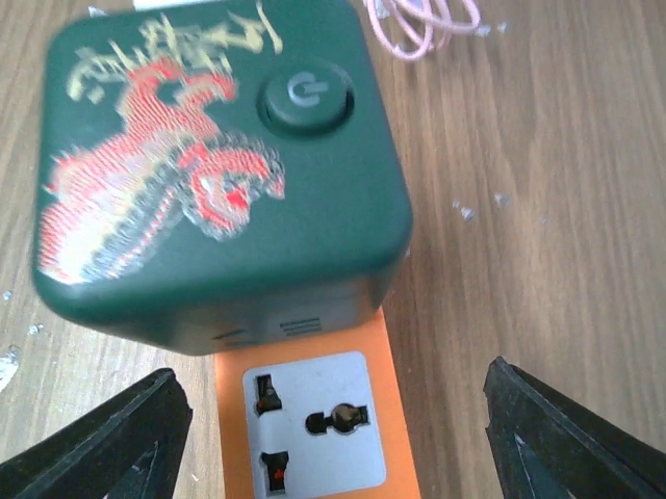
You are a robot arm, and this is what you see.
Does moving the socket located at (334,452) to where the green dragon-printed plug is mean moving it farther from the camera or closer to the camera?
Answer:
closer
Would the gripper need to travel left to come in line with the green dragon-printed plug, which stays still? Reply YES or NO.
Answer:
YES
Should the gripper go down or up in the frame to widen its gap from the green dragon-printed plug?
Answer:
down
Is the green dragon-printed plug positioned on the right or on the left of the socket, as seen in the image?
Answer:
left
